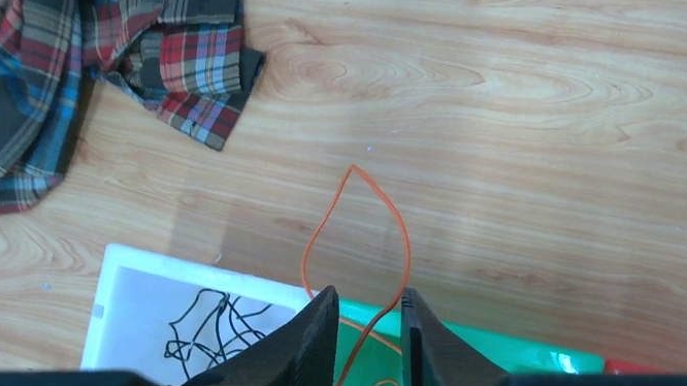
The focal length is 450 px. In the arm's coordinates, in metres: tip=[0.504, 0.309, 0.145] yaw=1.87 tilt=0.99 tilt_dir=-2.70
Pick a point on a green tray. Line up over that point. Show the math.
Green tray: at (525, 356)
Where the gripper would land: (424, 294)
Error right in the image ≈ 0.052 m
Error up in the image ≈ -0.023 m
Image right, in the arm's axes = (cos(yaw), sin(yaw)) = (cos(1.87), sin(1.87)) = (-0.295, 0.956)
Image up, in the arm's axes = (-sin(yaw), cos(yaw)) = (-0.956, -0.295)
Move = error right · image right + error up · image up = 0.052 · (-0.295, 0.956) + (-0.023) · (-0.956, -0.295) = (0.007, 0.056) m
Goal = tip + move = (0.504, 0.309) + (0.007, 0.056) = (0.511, 0.365) m
Distance to move = √(0.007² + 0.056²) = 0.056 m
Lined up before the move (within 0.02 m)? 0.056 ≥ 0.02, so no
